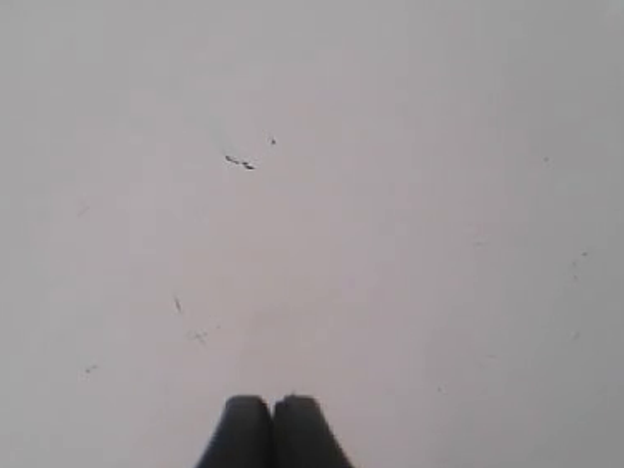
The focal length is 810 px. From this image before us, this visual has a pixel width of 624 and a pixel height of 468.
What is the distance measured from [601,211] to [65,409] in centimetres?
18.8

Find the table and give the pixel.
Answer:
[63, 209]

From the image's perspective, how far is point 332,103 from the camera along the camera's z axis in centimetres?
33.4

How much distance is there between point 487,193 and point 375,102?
2.56 inches

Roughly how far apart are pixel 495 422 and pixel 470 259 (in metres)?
0.06

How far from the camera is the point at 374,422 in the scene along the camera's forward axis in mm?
238

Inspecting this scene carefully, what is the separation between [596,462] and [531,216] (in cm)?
9.0

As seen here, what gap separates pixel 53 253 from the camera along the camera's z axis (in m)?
0.29

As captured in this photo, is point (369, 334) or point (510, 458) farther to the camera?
point (369, 334)

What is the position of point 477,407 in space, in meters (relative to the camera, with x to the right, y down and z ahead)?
(0.047, 0.050, 0.239)

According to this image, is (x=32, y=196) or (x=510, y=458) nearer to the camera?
(x=510, y=458)

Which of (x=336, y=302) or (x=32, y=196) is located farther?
(x=32, y=196)

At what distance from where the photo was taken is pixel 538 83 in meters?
0.33

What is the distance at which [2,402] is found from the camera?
25.2 cm

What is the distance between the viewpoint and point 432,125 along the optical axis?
32.1cm

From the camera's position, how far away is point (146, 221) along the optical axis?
11.74 inches

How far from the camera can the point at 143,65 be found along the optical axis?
0.36 meters

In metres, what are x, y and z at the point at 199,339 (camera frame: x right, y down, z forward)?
(-0.036, 0.034, 0.262)
